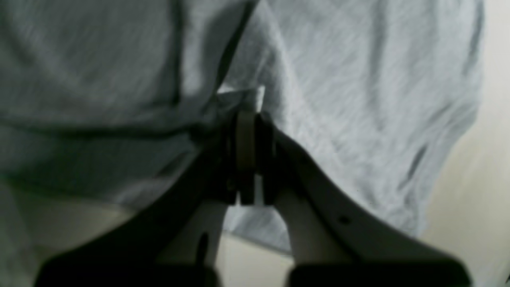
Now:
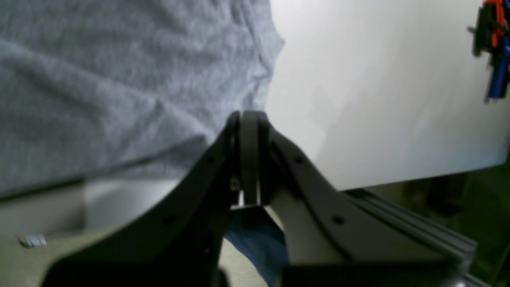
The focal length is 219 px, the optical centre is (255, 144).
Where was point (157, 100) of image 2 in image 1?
hidden
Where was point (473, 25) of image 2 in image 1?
out of view
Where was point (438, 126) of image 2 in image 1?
out of view
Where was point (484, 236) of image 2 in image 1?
out of view
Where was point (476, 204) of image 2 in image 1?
out of view
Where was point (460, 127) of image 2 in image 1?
out of view
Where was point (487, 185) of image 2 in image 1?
out of view
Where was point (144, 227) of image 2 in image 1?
on the gripper
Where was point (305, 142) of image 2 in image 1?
out of view
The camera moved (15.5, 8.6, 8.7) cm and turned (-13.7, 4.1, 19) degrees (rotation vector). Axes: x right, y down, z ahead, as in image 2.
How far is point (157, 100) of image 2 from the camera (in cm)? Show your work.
Same point in image 1: hidden, so can't triangulate
Depth ≈ 16.4 cm
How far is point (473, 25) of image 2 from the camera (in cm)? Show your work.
Same point in image 1: out of view, so can't triangulate
Depth ≈ 32.6 cm
